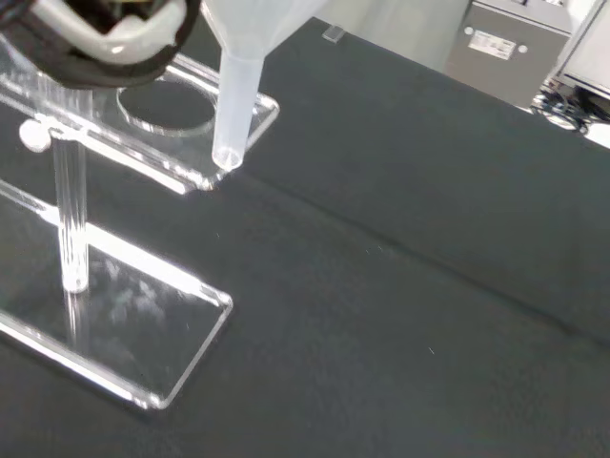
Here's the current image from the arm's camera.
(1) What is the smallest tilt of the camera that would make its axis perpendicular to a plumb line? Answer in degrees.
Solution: 44
